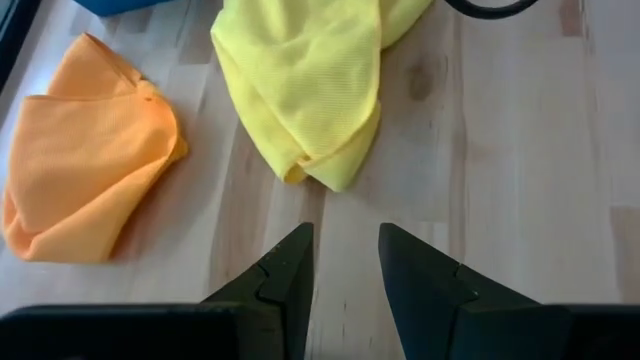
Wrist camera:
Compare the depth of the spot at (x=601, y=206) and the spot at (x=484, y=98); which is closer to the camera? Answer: the spot at (x=601, y=206)
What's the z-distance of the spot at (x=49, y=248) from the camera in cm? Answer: around 24.5 cm
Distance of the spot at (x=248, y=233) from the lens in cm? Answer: around 24.9 cm
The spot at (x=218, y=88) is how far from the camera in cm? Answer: around 29.7 cm
